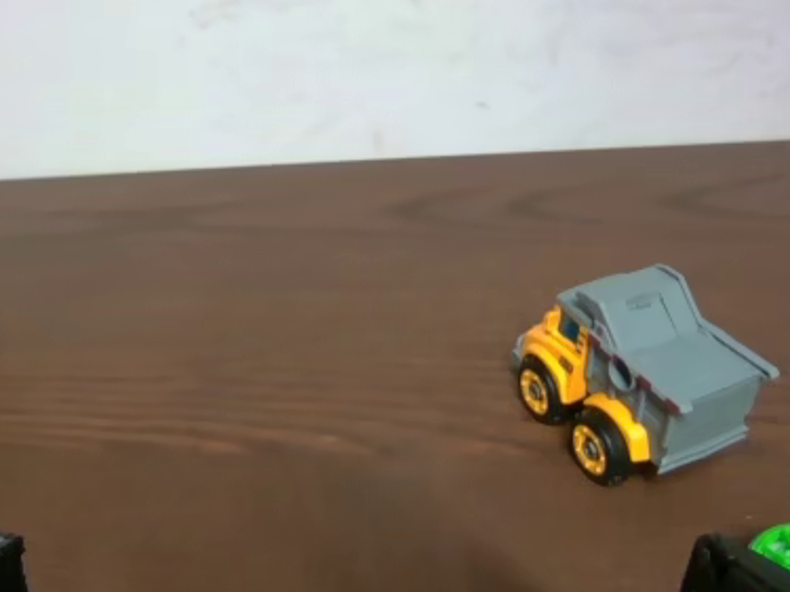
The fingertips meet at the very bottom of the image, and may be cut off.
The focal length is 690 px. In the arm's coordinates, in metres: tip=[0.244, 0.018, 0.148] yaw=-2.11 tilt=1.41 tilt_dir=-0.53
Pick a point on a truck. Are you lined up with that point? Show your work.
Truck: pixel (639, 371)
Going straight down, the gripper lands: below the image
Offset right in the image ≈ 0.108 m
Offset up in the image ≈ 0.149 m
Image right, in the arm's axes = (cos(yaw), sin(yaw)) = (cos(-2.11), sin(-2.11)) = (-0.513, -0.858)
Image up, in the arm's axes = (-sin(yaw), cos(yaw)) = (0.858, -0.513)
Move = offset right × image right + offset up × image up = 0.108 × (-0.513, -0.858) + 0.149 × (0.858, -0.513) = (0.072, -0.169) m
Goal = tip + move = (0.244, 0.018) + (0.072, -0.169) = (0.316, -0.151) m
Length of the move = √(0.072² + (-0.169)²) = 0.184 m
Lined up (within 0.02 m)? 0.184 ≥ 0.02, so no
